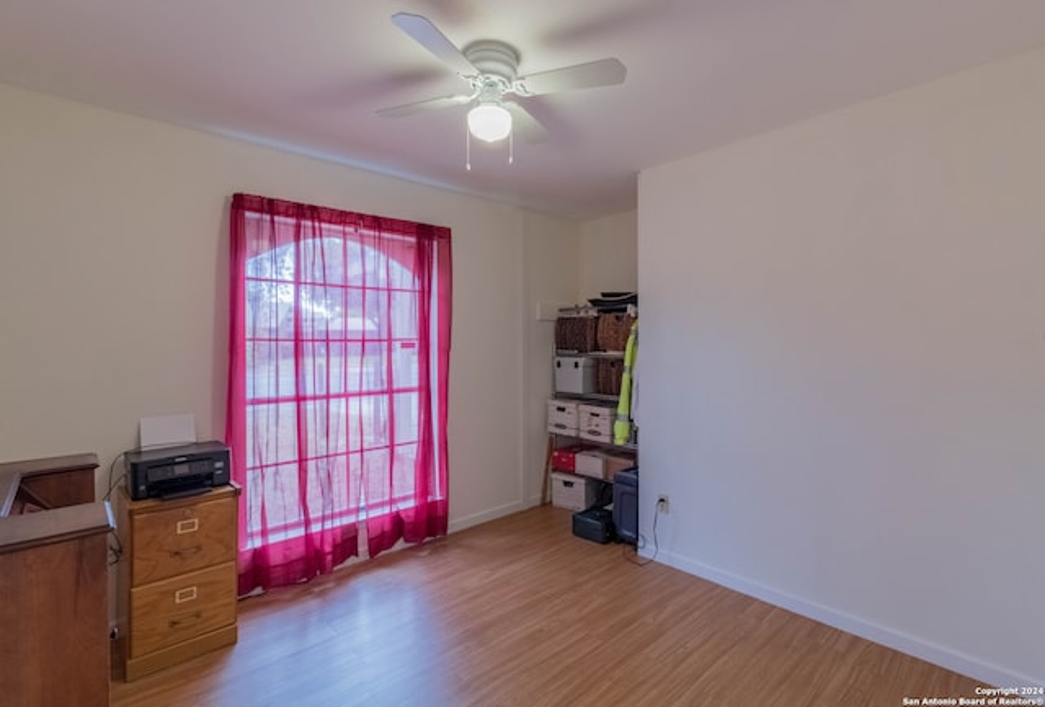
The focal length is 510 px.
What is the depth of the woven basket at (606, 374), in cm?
402.9
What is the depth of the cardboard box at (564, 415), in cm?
429.7
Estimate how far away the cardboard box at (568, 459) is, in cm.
427.3
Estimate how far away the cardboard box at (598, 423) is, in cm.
404.7
